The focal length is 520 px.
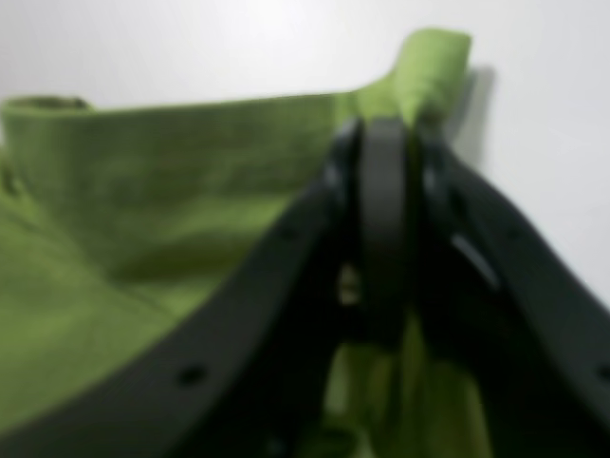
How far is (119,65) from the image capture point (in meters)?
0.165

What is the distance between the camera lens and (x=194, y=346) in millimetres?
66

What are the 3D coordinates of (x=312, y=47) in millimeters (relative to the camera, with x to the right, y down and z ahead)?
(3, -51, 144)

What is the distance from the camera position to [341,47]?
0.142 m

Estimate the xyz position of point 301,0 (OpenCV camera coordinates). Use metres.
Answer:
(-0.001, -0.064, 0.146)

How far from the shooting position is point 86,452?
51 millimetres

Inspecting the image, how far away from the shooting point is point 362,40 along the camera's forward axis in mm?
139

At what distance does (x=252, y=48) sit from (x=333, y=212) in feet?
0.257

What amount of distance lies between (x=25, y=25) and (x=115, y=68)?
0.036m

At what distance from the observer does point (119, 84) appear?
0.165 m

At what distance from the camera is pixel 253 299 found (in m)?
0.073

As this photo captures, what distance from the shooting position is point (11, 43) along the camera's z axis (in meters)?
0.178

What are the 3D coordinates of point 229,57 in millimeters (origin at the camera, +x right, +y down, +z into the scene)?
(-21, -49, 153)

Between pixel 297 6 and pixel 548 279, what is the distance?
11.1 centimetres

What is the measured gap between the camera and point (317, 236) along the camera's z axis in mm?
85

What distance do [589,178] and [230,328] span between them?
97 mm

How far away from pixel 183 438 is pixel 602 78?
0.122 m
